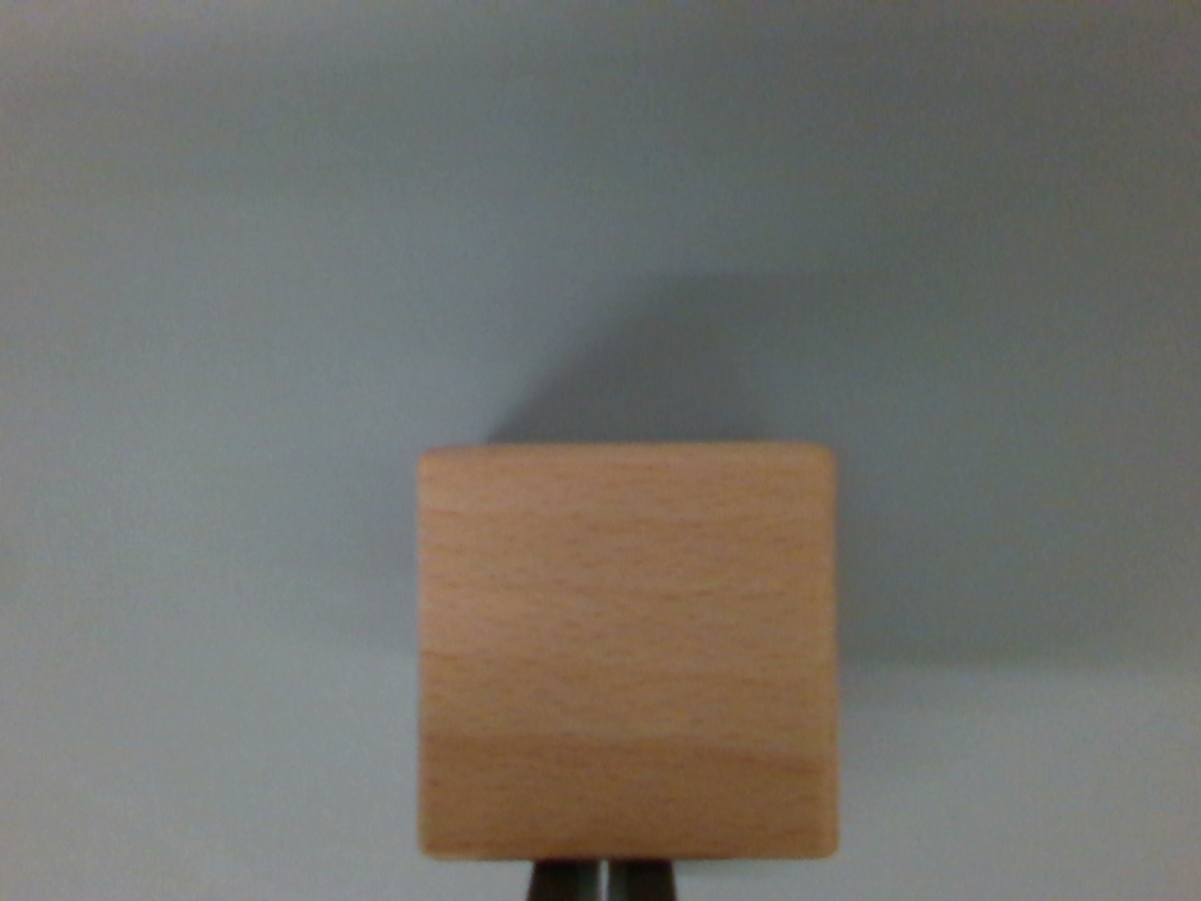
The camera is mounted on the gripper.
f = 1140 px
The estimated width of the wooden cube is 0.042 metres.
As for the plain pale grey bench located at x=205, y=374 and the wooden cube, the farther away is the plain pale grey bench.
